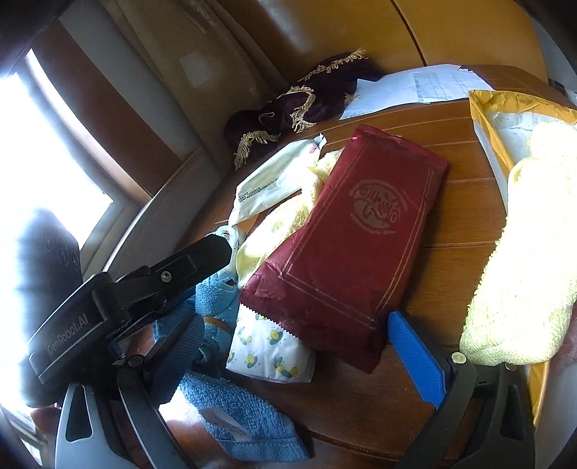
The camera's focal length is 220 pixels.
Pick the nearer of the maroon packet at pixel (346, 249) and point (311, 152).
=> maroon packet at pixel (346, 249)
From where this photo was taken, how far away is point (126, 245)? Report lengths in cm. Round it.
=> 28
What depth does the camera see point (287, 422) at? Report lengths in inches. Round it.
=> 4
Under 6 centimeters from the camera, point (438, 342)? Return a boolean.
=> false
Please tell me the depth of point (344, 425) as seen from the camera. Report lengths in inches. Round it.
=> 3
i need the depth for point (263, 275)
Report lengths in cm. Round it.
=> 11
